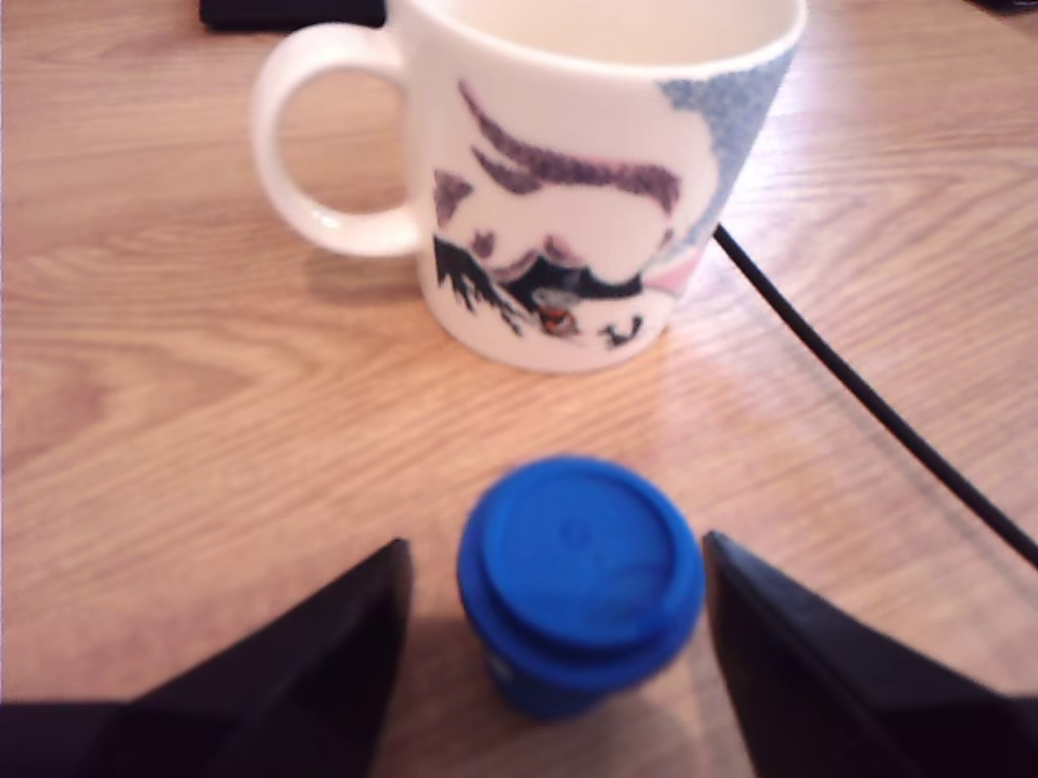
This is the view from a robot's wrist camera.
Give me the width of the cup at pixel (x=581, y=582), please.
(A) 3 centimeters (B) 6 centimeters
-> A
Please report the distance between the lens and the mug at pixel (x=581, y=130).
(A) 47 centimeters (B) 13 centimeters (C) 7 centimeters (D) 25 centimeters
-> B
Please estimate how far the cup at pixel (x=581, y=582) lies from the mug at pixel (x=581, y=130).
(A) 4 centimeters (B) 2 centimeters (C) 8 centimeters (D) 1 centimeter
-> C
